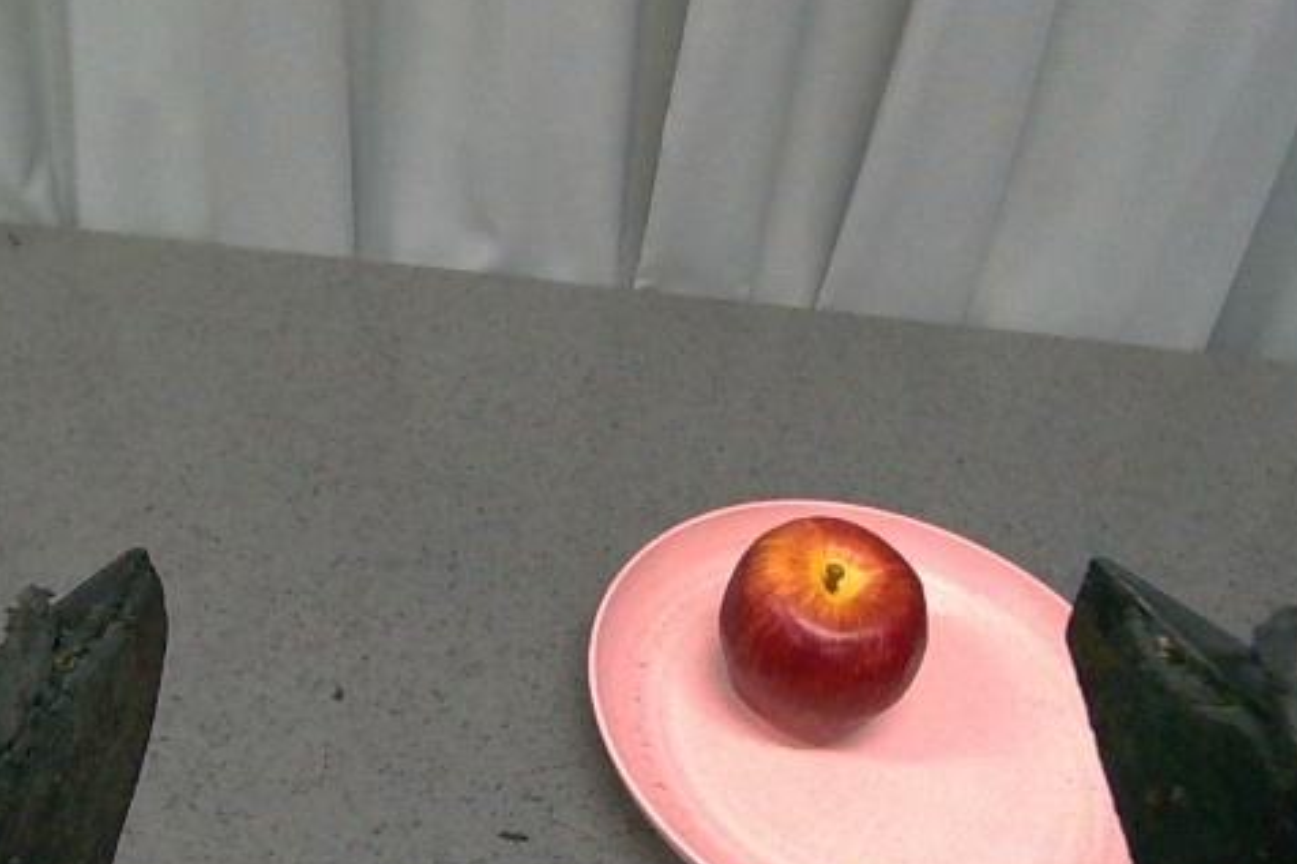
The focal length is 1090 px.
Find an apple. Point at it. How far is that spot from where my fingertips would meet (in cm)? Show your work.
Where the fingertips would meet: at (618, 589), depth ≈ 10.2 cm
Apple: at (821, 600), depth ≈ 40.8 cm
Forward = object depth - fingertip depth = 40.8 - 10.2 = 30.6 cm
Right of the fingertips ≈ 10.7 cm
Down from the fingertips ≈ 6.0 cm
Total distance = sqrt(forward^2 + right^2 + down^2) = sqrt(30.6^2 + 10.7^2 + 6.0^2) = 33.0 cm
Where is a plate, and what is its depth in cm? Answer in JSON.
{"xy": [949, 840], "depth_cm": 40.1}
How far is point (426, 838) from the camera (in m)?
0.394
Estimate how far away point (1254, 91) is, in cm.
64.3
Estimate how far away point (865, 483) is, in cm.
58.9
